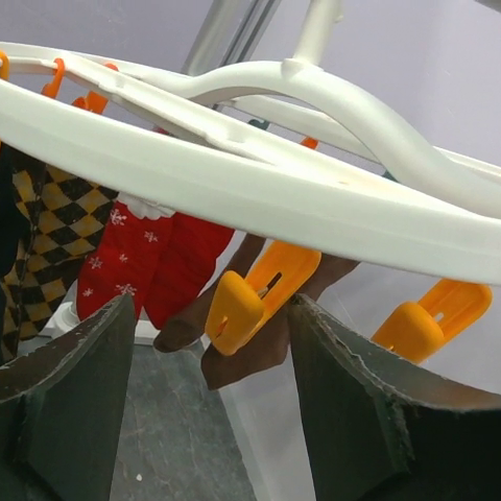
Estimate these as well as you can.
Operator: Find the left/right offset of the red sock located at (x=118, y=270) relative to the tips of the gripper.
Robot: left by 0.105 metres
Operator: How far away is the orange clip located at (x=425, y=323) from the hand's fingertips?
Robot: about 0.065 metres
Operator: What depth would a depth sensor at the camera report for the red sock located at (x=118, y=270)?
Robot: about 0.491 metres
